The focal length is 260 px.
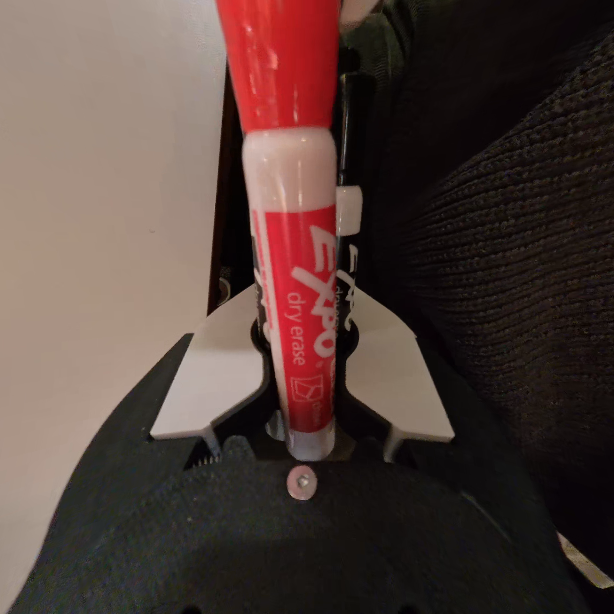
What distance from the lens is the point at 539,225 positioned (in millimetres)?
108

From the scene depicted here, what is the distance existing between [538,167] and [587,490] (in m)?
0.155

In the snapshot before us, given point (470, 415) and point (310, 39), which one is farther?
point (470, 415)

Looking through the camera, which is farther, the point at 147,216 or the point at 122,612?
the point at 147,216

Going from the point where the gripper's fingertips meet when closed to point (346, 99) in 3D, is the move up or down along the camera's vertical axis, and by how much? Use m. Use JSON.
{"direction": "up", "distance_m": 0.040}

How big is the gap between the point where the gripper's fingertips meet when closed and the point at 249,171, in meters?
0.098

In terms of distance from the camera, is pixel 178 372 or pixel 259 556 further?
pixel 178 372

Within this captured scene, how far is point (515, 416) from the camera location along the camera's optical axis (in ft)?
0.450

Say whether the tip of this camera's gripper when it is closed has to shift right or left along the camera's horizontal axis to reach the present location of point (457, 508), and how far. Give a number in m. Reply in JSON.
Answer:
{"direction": "right", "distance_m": 0.029}

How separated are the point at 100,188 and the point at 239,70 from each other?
111 mm

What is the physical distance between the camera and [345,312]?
0.296 feet

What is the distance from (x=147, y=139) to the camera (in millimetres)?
116

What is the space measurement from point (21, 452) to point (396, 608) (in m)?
0.173

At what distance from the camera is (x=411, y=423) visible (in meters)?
0.065

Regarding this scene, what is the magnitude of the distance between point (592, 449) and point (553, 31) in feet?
0.621

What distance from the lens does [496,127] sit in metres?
0.121

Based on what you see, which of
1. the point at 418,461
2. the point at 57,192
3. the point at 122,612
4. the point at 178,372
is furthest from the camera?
the point at 57,192

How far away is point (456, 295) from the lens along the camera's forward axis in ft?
0.423

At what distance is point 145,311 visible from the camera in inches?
4.93

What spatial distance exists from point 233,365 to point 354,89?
0.080 m

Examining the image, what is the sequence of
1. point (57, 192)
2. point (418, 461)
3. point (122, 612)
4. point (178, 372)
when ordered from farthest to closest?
point (57, 192) > point (178, 372) > point (418, 461) > point (122, 612)

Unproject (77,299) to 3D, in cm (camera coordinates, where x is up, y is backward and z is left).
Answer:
(0.3, -11.9, 10.6)

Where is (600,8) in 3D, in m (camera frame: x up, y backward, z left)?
(0.118, -0.102, -0.116)

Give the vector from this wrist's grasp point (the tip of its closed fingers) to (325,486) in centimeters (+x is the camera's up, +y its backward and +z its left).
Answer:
(-4.3, 9.5, -0.5)

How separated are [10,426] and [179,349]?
0.109 meters

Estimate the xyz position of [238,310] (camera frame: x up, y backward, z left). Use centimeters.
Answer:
(-0.1, -10.7, 2.8)

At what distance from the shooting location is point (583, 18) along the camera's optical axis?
10.6cm
